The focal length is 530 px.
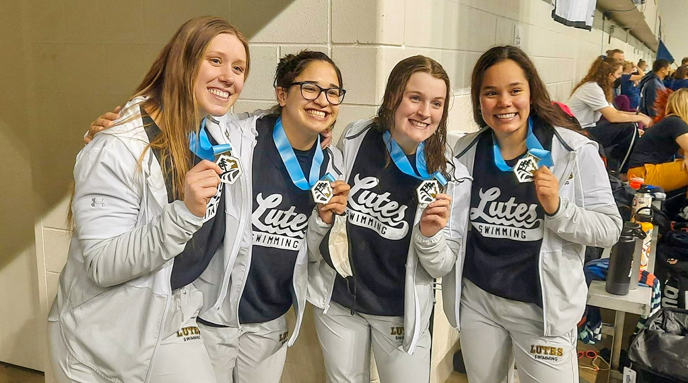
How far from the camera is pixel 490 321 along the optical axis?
1.98 m

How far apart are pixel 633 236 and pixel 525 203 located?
748mm

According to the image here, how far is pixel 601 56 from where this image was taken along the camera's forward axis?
6320 millimetres

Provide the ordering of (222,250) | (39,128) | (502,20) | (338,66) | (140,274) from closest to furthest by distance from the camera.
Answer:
(140,274)
(222,250)
(338,66)
(39,128)
(502,20)

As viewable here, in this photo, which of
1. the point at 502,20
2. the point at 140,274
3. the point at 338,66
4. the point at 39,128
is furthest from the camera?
the point at 502,20

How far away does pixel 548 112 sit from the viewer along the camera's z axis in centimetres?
195

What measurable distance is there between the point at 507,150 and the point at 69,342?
1.57 meters

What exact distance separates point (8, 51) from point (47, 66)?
28cm

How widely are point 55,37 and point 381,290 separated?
2308mm

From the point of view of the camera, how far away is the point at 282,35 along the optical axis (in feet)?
7.95

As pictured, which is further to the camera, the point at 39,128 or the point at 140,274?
the point at 39,128

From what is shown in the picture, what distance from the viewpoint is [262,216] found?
72.4 inches

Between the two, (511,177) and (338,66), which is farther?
(338,66)

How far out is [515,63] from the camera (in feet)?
6.22

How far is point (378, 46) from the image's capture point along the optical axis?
2.24 meters

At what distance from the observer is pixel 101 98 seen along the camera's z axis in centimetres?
287

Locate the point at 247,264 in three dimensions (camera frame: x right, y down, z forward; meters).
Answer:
(-0.33, 0.25, 1.81)

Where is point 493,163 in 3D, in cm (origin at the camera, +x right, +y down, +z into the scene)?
(55, -10, 196)

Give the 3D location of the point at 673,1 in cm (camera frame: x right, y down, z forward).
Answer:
(697, -404, 1127)

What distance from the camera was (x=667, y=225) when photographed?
11.9ft

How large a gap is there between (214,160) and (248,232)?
0.31 meters

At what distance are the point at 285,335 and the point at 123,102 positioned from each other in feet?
5.25

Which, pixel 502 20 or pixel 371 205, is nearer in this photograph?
pixel 371 205
